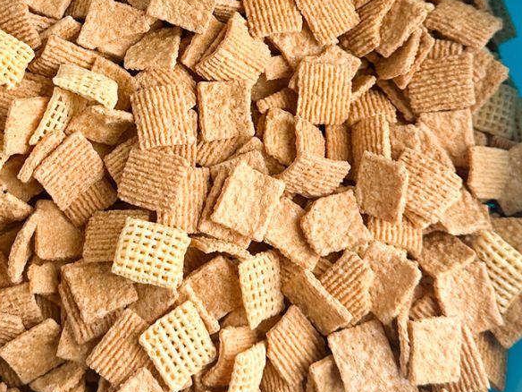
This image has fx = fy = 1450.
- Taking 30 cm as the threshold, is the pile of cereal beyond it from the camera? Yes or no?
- Yes.
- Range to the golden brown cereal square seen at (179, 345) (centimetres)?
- 42.6 cm.
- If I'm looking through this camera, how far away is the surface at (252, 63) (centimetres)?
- 44.1 cm.
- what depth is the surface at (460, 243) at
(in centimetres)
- 44.8 cm.
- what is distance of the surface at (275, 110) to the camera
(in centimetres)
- 44.8 cm.
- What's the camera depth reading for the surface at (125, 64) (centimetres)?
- 44.5 cm.
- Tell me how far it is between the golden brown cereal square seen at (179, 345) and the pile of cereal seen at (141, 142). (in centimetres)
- 6.0 cm.
